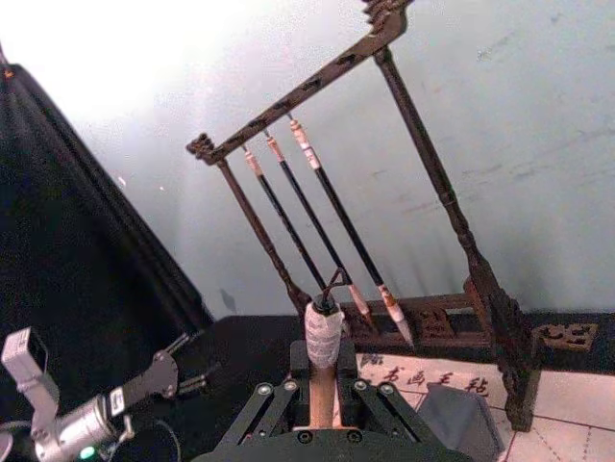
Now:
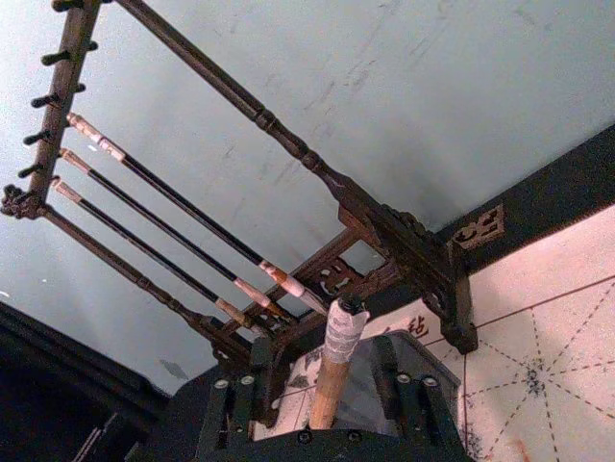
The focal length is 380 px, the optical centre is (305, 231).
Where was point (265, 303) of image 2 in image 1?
[364, 311]
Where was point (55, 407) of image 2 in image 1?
[127, 288]
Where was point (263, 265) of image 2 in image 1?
[382, 288]
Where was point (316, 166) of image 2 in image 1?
[469, 245]
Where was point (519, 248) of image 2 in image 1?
[598, 372]
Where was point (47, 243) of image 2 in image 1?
[181, 164]
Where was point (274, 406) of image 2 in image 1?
hidden
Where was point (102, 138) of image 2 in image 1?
[309, 147]
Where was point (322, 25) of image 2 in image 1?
[517, 121]
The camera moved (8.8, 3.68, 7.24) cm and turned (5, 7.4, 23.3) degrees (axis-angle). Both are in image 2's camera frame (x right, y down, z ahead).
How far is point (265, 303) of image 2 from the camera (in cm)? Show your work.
In image 1: (364, 311)
Lens distortion: small
Corrected for the turn = (364, 311) rotated by (-5, -7.4, -23.3) degrees = (350, 323)
Parallax in x = 350 − 265 = 85 px
Pixels from centre = 350 − 305 = 45 px
Depth = (focal length × move right − pixels from centre × move ahead) ÷ parallax = (380 × 8.8 − 45 × 7.24) ÷ 85 = (3344 − 325.8) ÷ 85 = 3018.2 ÷ 85 = 35.5 cm
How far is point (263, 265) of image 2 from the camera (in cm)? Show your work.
In image 1: (382, 288)
Lens distortion: small
Corrected for the turn = (382, 288) rotated by (-5, -7.4, -23.3) degrees = (357, 295)
Parallax in x = 357 − 263 = 94 px
Pixels from centre = 357 − 305 = 52 px
Depth = (focal length × move right − pixels from centre × move ahead) ÷ parallax = (380 × 8.8 − 52 × 7.24) ÷ 94 = (3344 − 376.48) ÷ 94 = 2967.52 ÷ 94 = 31.6 cm
